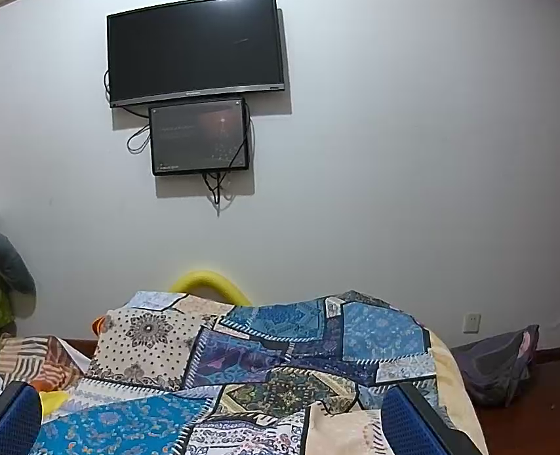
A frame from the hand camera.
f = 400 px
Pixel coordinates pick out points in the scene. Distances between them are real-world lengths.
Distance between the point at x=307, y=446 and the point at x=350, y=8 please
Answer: 169.1 centimeters
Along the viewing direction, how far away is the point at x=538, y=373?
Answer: 169.3 centimeters
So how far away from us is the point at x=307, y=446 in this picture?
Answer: 44.1 centimeters
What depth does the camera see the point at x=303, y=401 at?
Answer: 63.3 centimeters
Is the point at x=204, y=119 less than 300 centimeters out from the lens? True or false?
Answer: true
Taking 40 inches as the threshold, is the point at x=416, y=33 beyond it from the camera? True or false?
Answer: true
